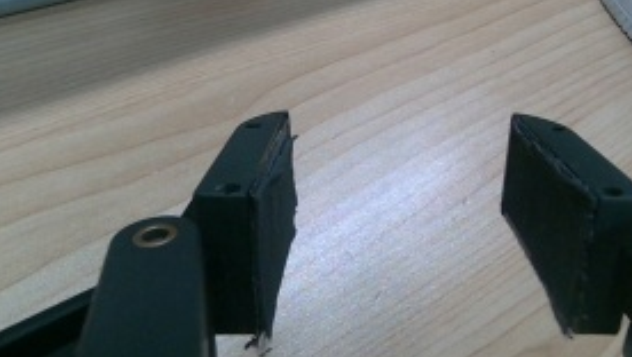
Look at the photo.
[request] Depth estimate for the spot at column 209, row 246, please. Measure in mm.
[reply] 83 mm
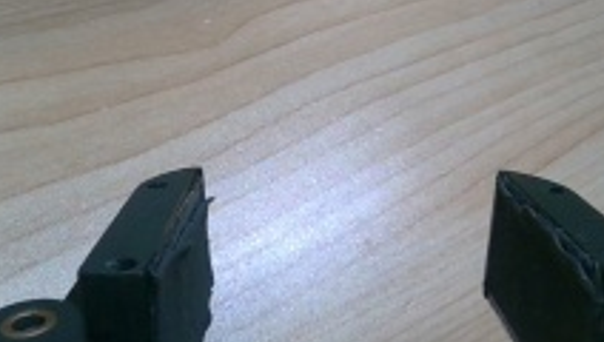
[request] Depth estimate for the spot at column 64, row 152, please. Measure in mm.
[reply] 132 mm
